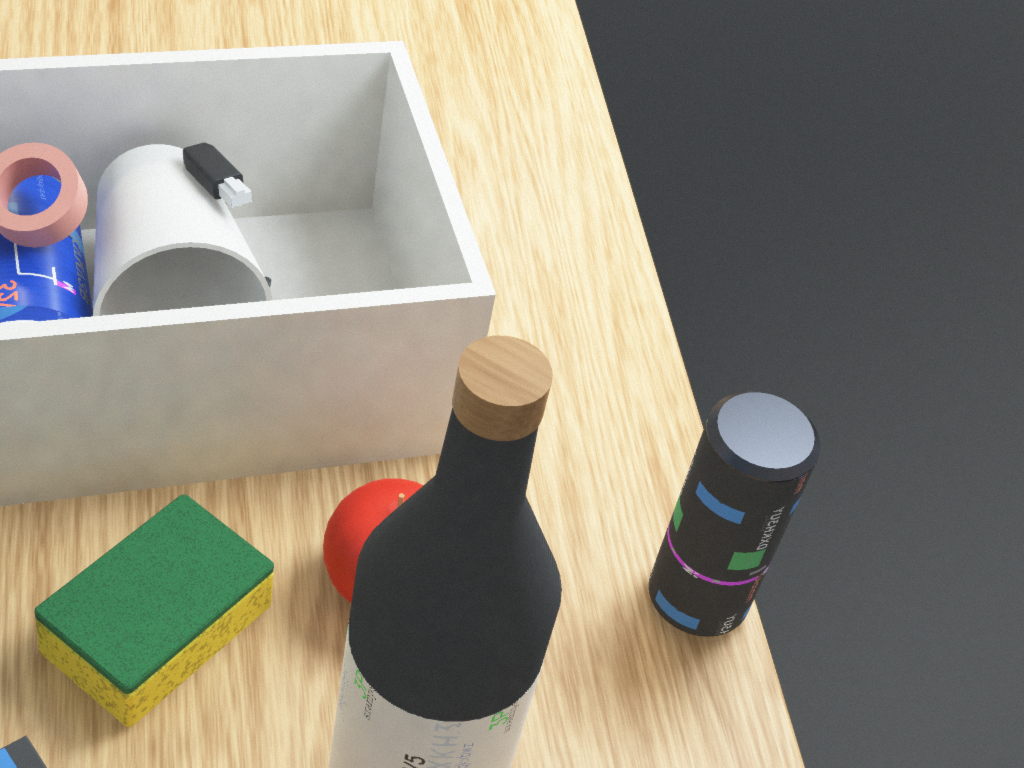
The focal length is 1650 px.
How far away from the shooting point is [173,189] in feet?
2.809

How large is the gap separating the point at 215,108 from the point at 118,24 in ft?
0.711

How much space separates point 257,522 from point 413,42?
0.420 m

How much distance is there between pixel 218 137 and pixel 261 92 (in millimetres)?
38

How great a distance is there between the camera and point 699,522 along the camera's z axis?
77.0cm

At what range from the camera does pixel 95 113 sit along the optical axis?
89.1 cm

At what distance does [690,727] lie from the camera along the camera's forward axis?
0.793m

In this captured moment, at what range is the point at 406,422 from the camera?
33.66 inches

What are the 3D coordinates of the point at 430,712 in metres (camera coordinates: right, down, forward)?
(-0.030, 0.120, 0.600)

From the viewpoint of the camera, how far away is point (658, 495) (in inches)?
34.91

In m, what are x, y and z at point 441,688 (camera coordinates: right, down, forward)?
(-0.025, 0.109, 0.588)

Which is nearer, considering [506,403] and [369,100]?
[506,403]

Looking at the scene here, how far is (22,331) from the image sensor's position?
738mm

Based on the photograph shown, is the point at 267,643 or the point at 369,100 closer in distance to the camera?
the point at 267,643

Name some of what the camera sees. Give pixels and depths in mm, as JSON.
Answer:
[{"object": "cup", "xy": [162, 219], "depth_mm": 829}, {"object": "sponge", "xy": [154, 608], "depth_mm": 751}]

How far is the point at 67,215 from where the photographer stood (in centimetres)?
81.3

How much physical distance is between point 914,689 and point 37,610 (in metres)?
1.351

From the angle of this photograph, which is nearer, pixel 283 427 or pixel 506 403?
pixel 506 403
